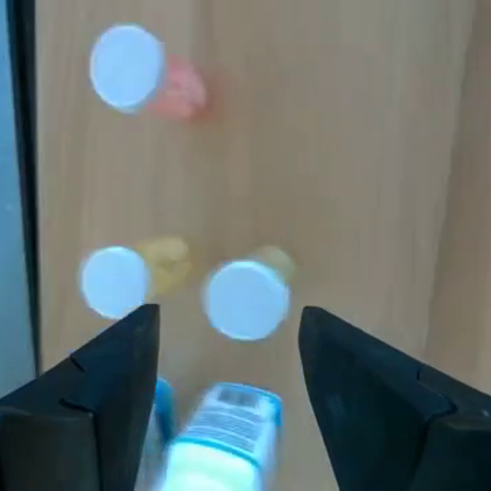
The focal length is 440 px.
Q1. Would a leftward swipe starting at the small white bottle seen at (222, 449), as seen by the camera, head toward the white ribbed cap seen at (113, 274)?
A1. yes

Q2. To pass between the white ribbed cap seen at (113, 274) and the small white bottle seen at (222, 449) without going around either, which side of the small white bottle seen at (222, 449) should the fingers skim past, left or right?
A2. left

Q3. Sorting the white ribbed cap seen at (113, 274) and the small white bottle seen at (222, 449) by pixel row counted from the top, smallest first, which ends up first in the list: the small white bottle seen at (222, 449) or the white ribbed cap seen at (113, 274)?
A3. the white ribbed cap

